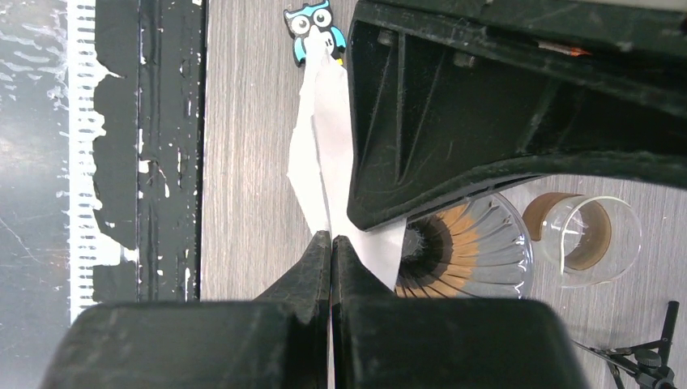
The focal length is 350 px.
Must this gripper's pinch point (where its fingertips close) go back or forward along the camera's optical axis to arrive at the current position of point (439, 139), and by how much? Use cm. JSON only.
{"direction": "back", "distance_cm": 5.0}

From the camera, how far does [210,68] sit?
363 millimetres

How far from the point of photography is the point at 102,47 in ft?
1.143

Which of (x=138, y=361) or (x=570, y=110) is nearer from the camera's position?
(x=138, y=361)

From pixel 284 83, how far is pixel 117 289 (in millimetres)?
284

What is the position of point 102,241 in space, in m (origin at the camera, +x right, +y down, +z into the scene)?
(-0.250, 0.045, 0.366)

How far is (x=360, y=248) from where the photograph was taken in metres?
0.145

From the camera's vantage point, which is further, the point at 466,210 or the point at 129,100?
the point at 129,100

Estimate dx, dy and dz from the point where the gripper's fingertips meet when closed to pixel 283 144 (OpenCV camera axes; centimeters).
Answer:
(-5.6, -7.6, 22.9)

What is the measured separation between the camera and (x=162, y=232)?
1.225 feet

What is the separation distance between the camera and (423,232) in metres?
0.264

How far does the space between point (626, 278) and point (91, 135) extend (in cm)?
64.1

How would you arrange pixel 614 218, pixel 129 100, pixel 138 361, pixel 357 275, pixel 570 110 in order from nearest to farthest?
pixel 138 361, pixel 570 110, pixel 357 275, pixel 614 218, pixel 129 100

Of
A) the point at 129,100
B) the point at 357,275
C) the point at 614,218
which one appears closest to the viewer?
the point at 357,275

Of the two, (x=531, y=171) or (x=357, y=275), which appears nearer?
(x=531, y=171)

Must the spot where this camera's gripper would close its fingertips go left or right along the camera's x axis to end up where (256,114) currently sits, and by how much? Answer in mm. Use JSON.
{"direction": "left", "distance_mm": 85}

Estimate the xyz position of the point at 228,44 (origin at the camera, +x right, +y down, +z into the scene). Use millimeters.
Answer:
(-115, -160, 363)

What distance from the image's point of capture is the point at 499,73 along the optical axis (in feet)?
0.266

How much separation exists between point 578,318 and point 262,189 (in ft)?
1.371

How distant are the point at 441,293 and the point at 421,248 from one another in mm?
39

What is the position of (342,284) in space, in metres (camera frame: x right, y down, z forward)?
(0.001, 0.022, 0.089)

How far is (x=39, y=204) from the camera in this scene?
356 mm

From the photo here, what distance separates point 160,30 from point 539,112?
1.290 ft

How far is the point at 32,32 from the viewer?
13.42 inches

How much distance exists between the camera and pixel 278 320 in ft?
0.120

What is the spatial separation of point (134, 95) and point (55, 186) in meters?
0.125

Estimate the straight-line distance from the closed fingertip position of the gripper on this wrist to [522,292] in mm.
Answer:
132
